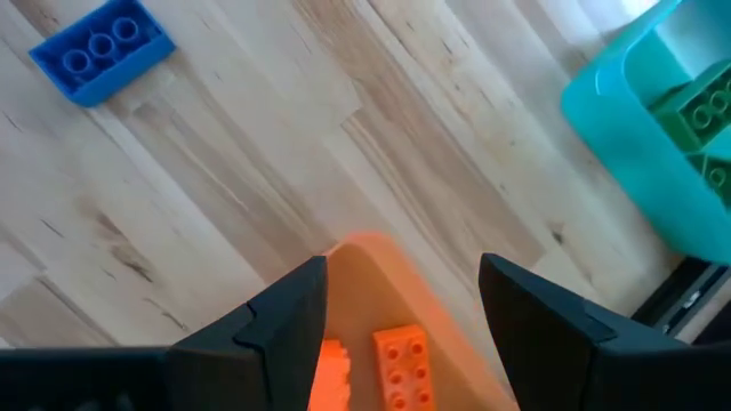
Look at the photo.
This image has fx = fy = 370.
### Which of these two is farther away from the gripper's fingertips: the orange block at pixel x=404, y=371 or the small green studded plastic brick at pixel x=691, y=112?
small green studded plastic brick

### Should the gripper translate right or left in the image frame to decrease separation from the blue block at pixel x=95, y=56?
left

### To drag the blue block at pixel x=95, y=56 across to the orange block at pixel x=404, y=371, does it go up or down in the image?
down

### Hey, if I nudge the gripper 2.5 in forward, are the fingertips going to end up short of the blue block at pixel x=95, y=56? Write 1 for yes and 0 for no.
1

